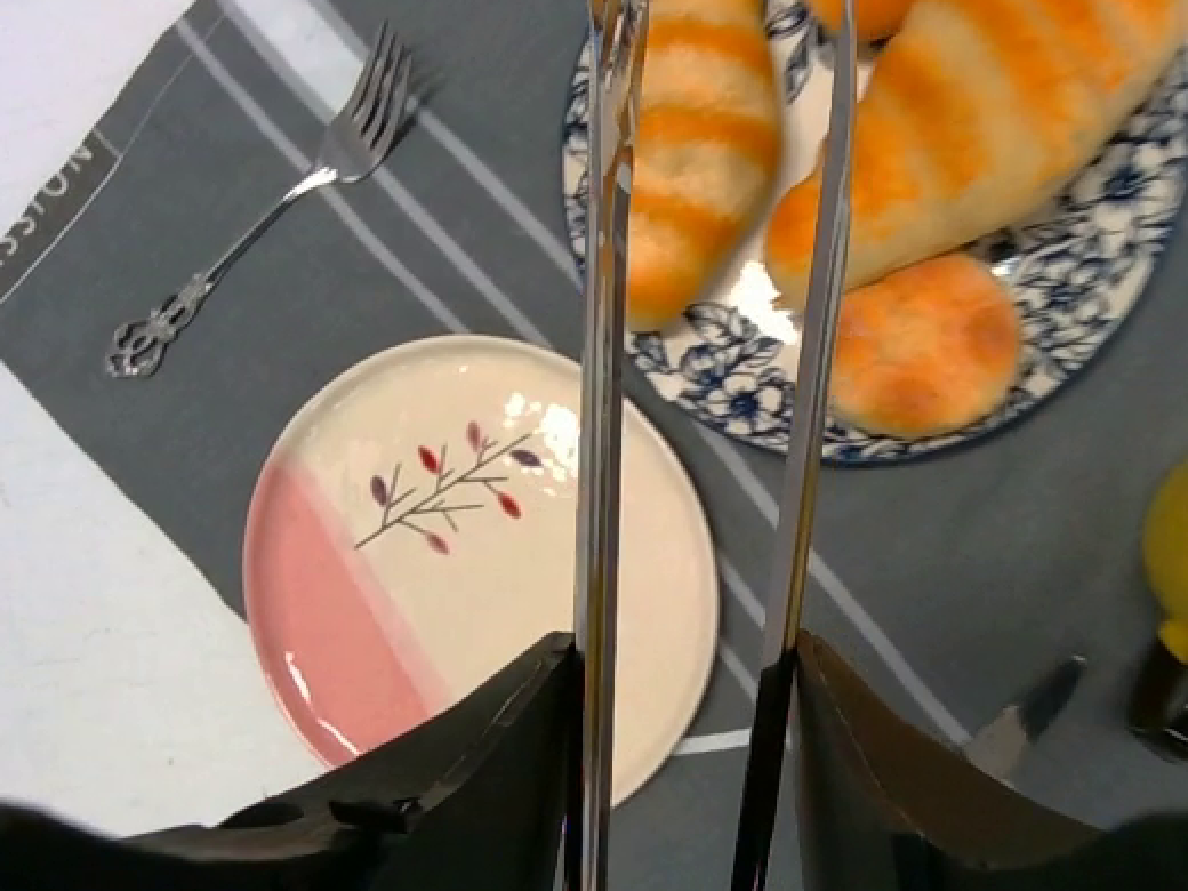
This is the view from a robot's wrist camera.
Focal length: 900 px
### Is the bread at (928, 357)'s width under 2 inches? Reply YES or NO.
NO

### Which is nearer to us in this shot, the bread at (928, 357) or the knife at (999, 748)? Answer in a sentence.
I'd say the bread.

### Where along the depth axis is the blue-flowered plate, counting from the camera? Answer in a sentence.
The depth is 12.2 inches.

